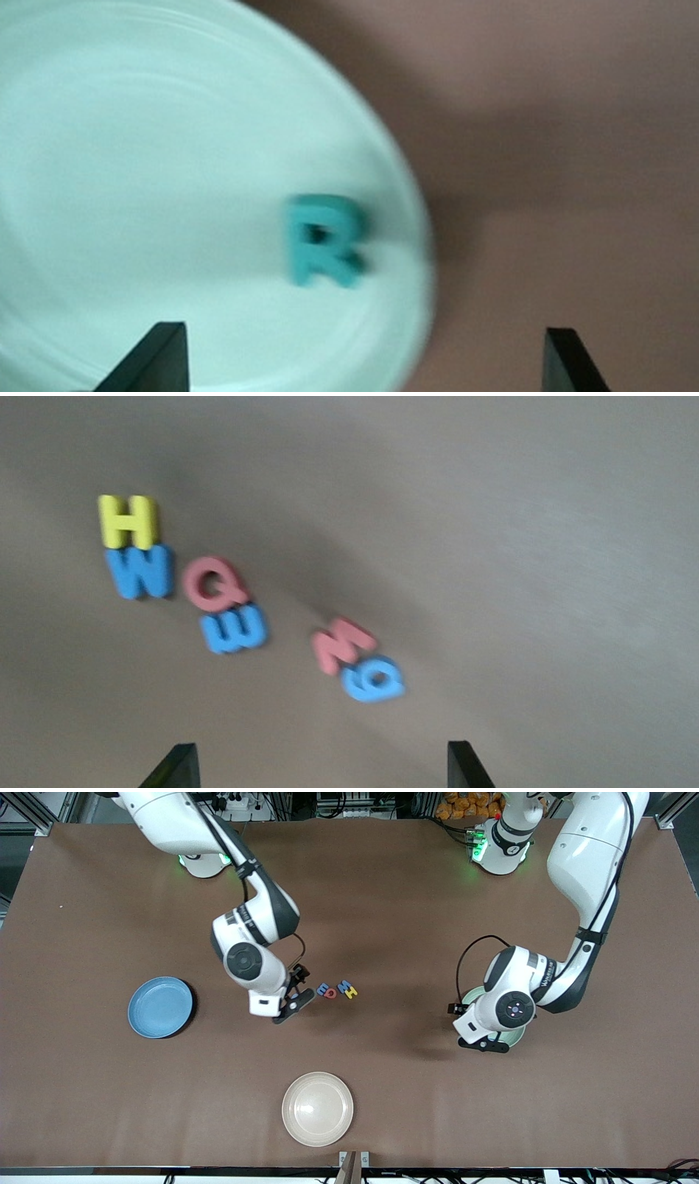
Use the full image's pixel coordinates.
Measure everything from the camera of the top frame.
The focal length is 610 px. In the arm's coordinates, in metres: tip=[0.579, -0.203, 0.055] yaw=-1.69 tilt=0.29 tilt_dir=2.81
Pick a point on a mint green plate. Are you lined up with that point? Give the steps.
Mint green plate: at (42, 154)
Spot straight below the gripper: (383, 257)
Gap right in the image ~ -0.121 m
Gap up in the image ~ 0.036 m
Image right, in the arm's axes = (cos(yaw), sin(yaw)) = (cos(-1.69), sin(-1.69)) = (-0.119, -0.993)
Image up, in the arm's axes = (-sin(yaw), cos(yaw)) = (0.993, -0.119)
Move = gap right * image right + gap up * image up = -0.121 * (-0.119, -0.993) + 0.036 * (0.993, -0.119) = (0.050, 0.116) m
Target = tip + move = (0.579, -0.203) + (0.050, 0.116) = (0.629, -0.087) m
Distance to move = sqrt(0.050**2 + 0.116**2) = 0.126 m
Lined up (within 0.02 m)? 0.126 >= 0.02, so no
